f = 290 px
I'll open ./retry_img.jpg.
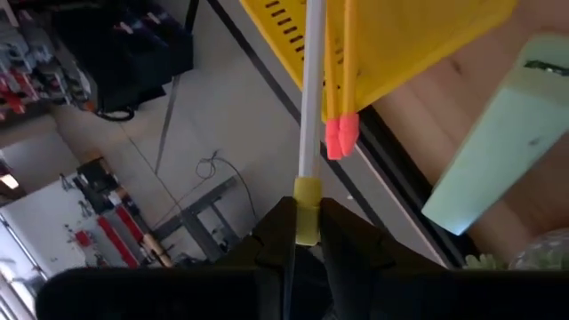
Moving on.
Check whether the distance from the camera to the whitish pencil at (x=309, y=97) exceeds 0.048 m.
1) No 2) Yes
2
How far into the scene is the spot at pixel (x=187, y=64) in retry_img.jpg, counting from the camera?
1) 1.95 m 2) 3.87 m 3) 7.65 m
1
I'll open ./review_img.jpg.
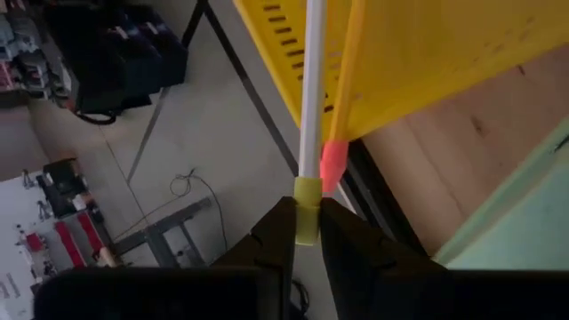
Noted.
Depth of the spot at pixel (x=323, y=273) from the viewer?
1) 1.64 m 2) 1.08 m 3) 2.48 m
1
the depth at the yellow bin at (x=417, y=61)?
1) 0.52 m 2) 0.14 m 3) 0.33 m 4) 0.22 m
2
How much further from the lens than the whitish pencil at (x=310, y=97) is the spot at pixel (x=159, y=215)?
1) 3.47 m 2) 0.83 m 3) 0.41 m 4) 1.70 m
1
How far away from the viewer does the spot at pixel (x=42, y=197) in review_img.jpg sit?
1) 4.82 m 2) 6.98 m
1
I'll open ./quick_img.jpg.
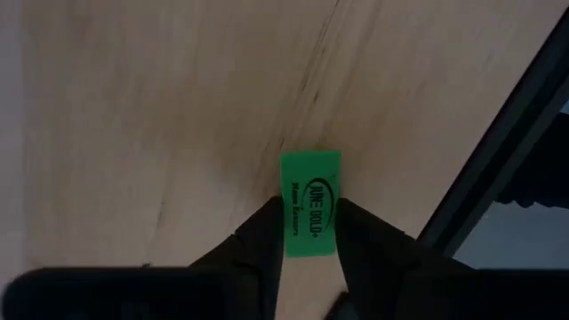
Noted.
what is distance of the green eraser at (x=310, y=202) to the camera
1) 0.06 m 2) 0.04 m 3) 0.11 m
3
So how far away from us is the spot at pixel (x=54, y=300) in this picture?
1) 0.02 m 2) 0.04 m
2
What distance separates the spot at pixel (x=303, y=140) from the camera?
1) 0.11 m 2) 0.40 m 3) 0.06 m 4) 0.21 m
1
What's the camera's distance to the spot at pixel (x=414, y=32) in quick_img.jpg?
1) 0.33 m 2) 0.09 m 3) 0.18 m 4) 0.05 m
2
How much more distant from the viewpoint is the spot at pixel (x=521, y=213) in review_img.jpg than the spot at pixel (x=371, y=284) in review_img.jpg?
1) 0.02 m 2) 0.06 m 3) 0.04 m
3
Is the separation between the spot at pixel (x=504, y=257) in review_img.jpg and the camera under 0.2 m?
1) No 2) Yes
2
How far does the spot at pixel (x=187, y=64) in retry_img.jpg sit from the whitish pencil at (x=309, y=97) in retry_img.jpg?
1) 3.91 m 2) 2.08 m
2
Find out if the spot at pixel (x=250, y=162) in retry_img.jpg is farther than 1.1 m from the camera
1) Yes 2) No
1
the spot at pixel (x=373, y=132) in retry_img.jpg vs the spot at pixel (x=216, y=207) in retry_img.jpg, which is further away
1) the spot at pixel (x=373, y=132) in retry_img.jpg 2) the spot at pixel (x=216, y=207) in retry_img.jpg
2
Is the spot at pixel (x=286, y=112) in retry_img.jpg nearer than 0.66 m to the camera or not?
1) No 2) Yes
1
